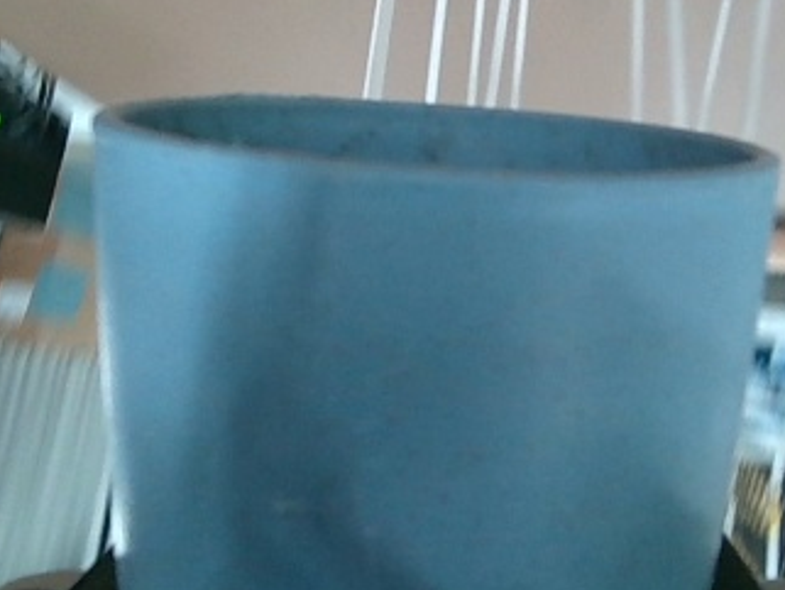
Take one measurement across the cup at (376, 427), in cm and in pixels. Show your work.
True size ≈ 6.6 cm
Endpoints: (111, 427), (739, 427)
Size in the image = 739 - 111 = 628 px
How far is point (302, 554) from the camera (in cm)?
8.5
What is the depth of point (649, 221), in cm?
8.3
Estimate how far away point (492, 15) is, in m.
0.59
